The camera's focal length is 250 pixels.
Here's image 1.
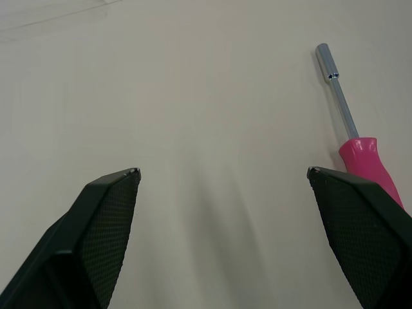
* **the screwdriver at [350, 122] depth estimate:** 18 cm
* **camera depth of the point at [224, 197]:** 16 cm
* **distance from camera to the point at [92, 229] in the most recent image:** 6 cm
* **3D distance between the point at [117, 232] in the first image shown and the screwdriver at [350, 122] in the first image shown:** 17 cm
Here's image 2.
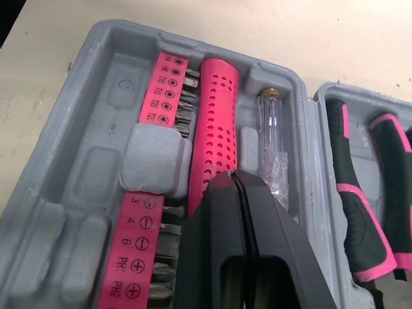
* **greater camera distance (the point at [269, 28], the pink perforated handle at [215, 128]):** the point at [269, 28]
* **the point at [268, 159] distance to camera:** 12 cm
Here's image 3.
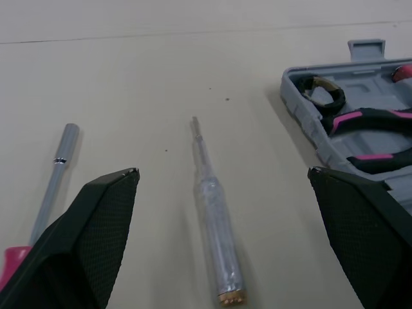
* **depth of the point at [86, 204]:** 7 cm
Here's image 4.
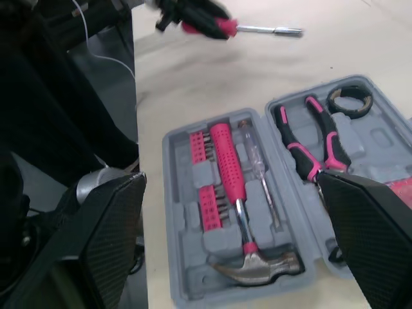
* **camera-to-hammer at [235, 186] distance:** 25 cm
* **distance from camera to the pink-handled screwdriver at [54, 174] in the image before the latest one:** 16 cm
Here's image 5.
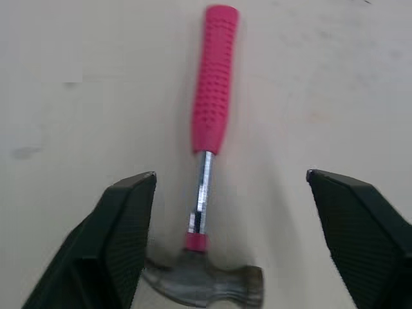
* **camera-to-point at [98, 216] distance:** 6 cm
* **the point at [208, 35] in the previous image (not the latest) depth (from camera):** 34 cm
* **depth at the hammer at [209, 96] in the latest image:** 15 cm
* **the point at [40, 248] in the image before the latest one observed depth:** 27 cm
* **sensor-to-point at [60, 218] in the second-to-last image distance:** 32 cm
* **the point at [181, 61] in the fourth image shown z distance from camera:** 43 cm
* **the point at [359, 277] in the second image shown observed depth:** 11 cm
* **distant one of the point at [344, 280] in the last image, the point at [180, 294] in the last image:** the point at [180, 294] in the last image
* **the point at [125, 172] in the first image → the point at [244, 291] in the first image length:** 10 cm
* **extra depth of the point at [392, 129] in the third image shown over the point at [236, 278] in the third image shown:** 7 cm
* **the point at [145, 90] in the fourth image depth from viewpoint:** 41 cm
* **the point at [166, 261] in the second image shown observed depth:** 10 cm
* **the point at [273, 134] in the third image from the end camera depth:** 20 cm
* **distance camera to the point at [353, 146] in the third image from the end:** 19 cm
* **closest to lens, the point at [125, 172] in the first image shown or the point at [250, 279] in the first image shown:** the point at [125, 172] in the first image shown
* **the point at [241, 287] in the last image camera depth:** 11 cm
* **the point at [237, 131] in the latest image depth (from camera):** 15 cm
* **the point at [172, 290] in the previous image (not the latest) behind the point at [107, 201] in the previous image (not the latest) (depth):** 14 cm
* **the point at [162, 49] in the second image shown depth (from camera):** 13 cm
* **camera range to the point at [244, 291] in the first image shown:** 14 cm
